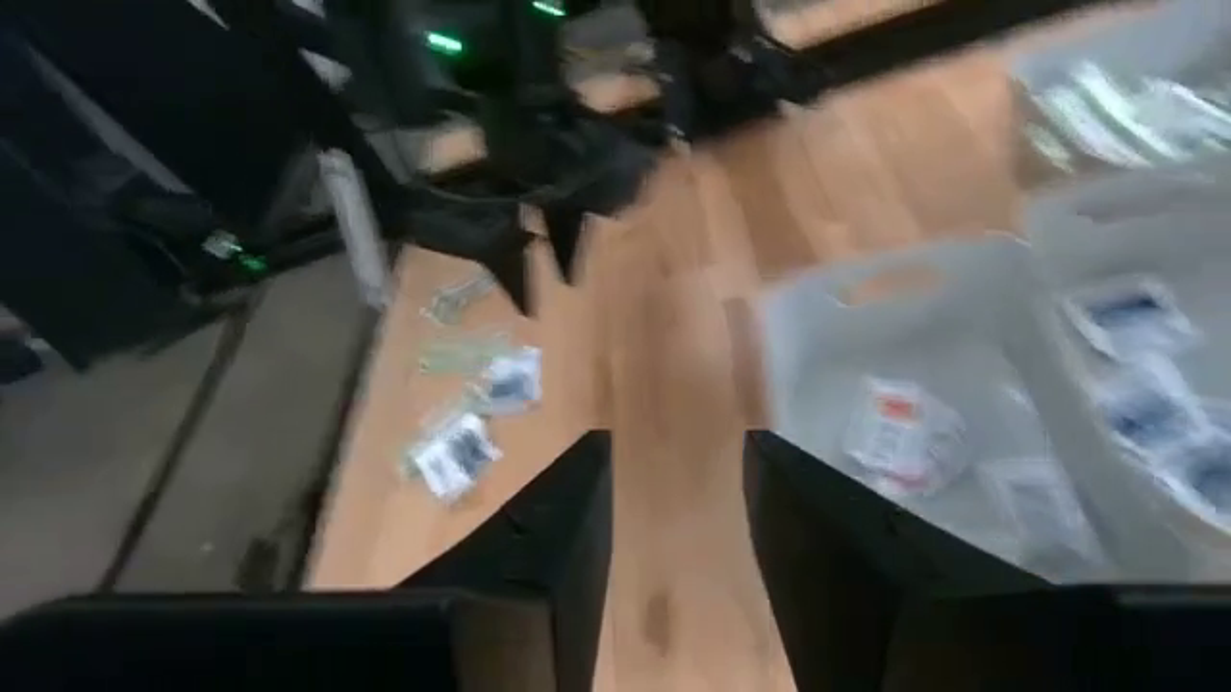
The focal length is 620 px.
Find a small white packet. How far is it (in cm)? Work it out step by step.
Pixel: (1126, 316)
Edges: (1083, 335), (1176, 304)
Apparent span = √((1176 − 1083)² + (335 − 304)²) = 98 px
Physical span ≈ 5.2 cm
Distance from the camera = focal length × physical span ÷ apparent span = 620 × 5.2 ÷ 98 = 32.9 cm
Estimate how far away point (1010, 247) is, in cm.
31.5
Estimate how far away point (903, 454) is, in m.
0.337
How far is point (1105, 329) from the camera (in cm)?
34.6
